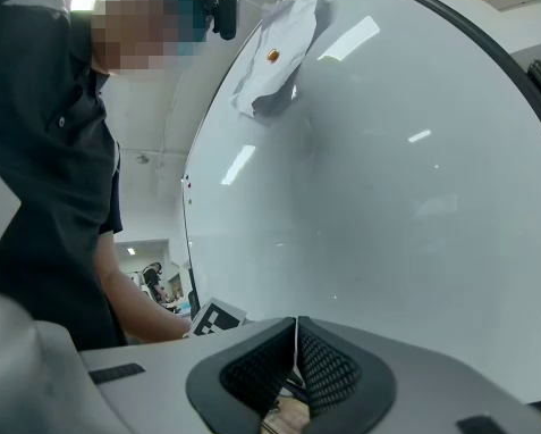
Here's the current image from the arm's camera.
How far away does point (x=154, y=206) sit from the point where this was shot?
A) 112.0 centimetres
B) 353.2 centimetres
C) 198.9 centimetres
B) 353.2 centimetres

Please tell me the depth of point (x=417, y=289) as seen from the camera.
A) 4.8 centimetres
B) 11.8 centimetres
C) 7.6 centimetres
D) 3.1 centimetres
B) 11.8 centimetres

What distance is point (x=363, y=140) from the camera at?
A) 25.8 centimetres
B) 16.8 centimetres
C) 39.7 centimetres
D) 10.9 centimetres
B) 16.8 centimetres

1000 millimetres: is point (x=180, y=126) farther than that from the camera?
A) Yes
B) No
A) Yes

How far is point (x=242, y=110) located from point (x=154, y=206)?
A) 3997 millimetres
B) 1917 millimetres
A) 3997 millimetres

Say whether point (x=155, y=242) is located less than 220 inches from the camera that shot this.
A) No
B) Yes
B) Yes

